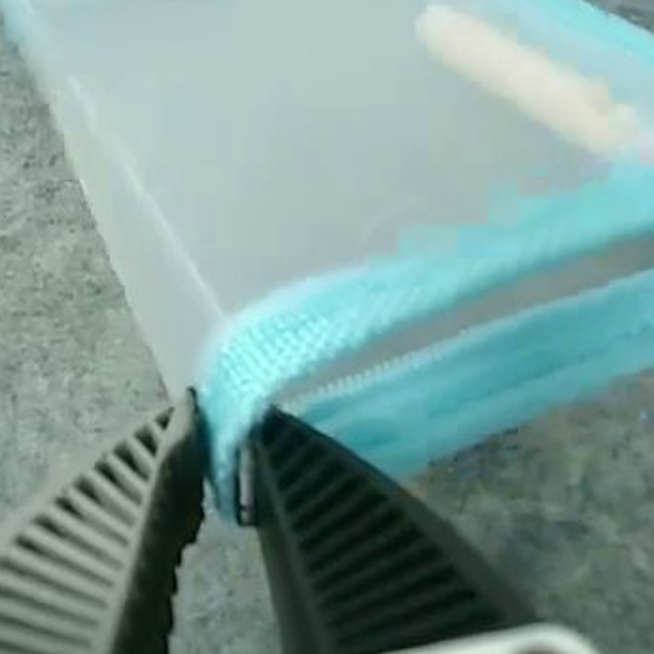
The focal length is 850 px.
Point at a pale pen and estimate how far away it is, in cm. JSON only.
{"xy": [522, 76], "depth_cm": 22.1}
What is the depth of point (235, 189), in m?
0.204
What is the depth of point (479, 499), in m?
0.180
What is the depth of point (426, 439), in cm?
15.0
